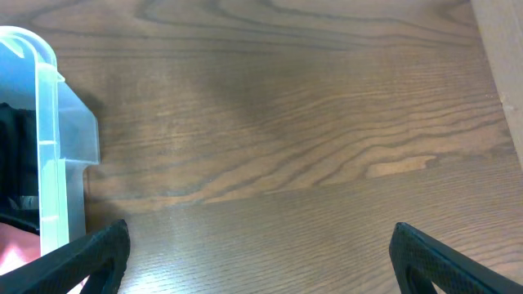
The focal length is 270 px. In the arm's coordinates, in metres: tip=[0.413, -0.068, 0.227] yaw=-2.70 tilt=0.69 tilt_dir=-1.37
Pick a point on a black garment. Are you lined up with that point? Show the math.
Black garment: at (19, 153)
Going straight down, the gripper lands at: (222, 219)
Error right in the image: about -0.223 m
Error up in the image: about 0.068 m
Image right, in the arm's axes = (cos(yaw), sin(yaw)) = (cos(-2.70), sin(-2.70)) = (-0.904, -0.427)
Image up, in the arm's axes = (-sin(yaw), cos(yaw)) = (0.427, -0.904)
Move = error right * image right + error up * image up = -0.223 * (-0.904, -0.427) + 0.068 * (0.427, -0.904) = (0.231, 0.034) m
New position = tip + move = (0.413, -0.068) + (0.231, 0.034) = (0.644, -0.034) m
Length of the move = sqrt(0.231^2 + 0.034^2) = 0.233 m
Lined up (within 0.02 m)? 0.233 >= 0.02, so no
